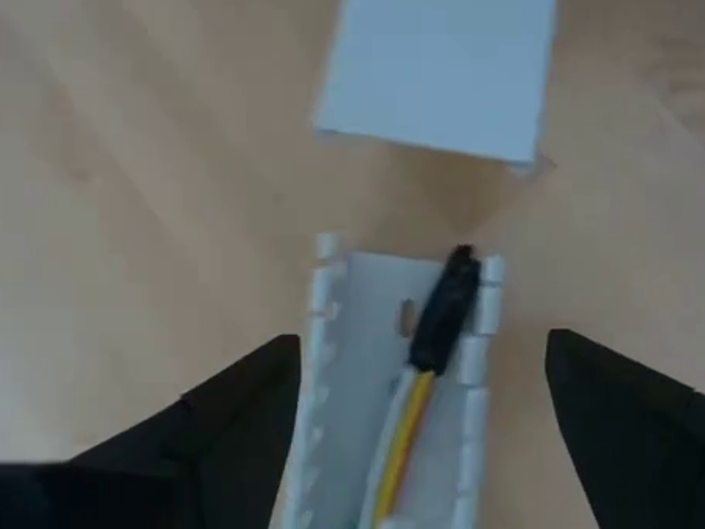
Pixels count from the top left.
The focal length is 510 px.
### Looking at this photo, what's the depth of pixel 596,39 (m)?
approximately 0.17 metres

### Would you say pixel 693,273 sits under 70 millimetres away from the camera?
no

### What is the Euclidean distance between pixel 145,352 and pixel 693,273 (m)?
approximately 0.20 metres

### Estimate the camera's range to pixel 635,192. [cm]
approximately 16 centimetres

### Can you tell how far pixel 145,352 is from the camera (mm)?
approximately 196 millimetres

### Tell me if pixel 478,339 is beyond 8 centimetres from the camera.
yes

